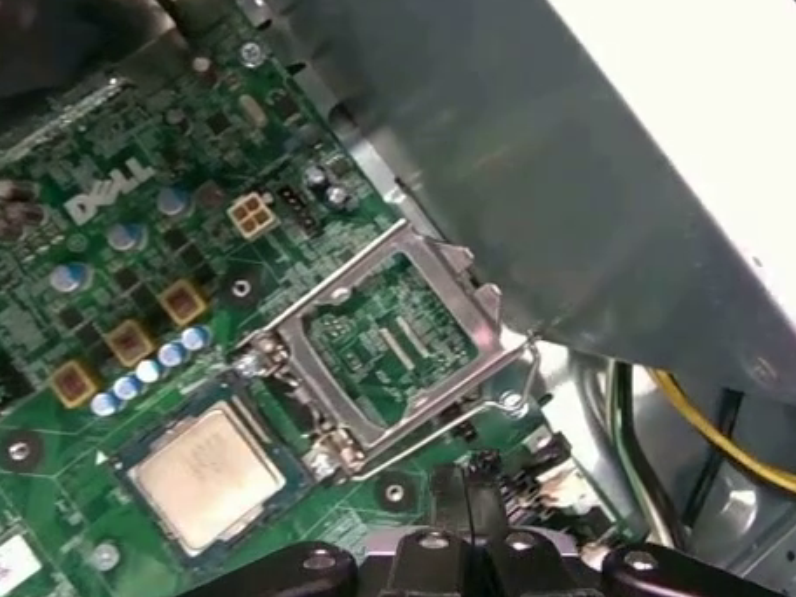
- At what distance from the camera does the white label appear in millimetres? Format: JSON
- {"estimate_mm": 74}
- distance camera the small square cpu
Give it in millimetres. Format: JSON
- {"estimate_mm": 192}
- what depth is the green motherboard at
Give it in millimetres. Format: JSON
- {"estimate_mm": 195}
- Can you estimate how wide the small square cpu actually is in millimetres? Format: JSON
- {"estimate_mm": 34}
- Can you tell how far the rectangular metal-framed socket is from the camera in millimetres? Format: JSON
- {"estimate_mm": 207}
